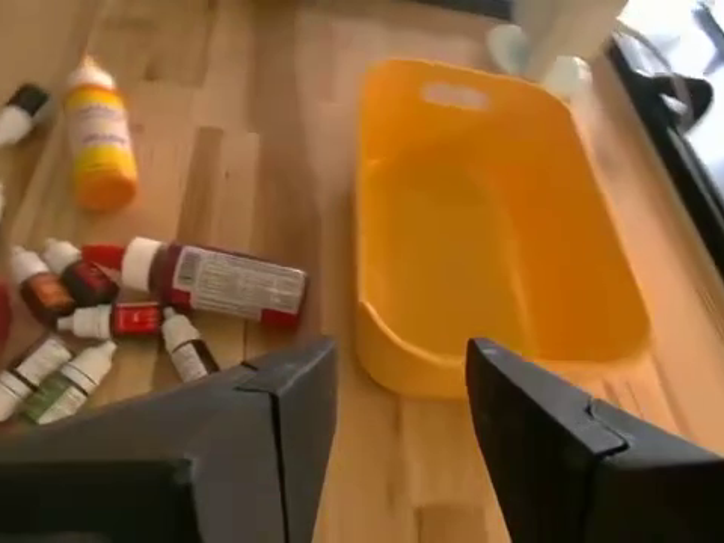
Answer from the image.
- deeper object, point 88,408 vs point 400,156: point 400,156
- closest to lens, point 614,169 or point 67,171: point 67,171
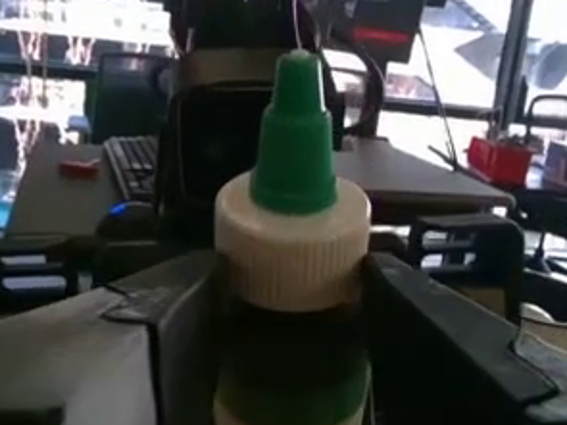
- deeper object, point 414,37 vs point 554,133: point 554,133
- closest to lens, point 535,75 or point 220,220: point 220,220
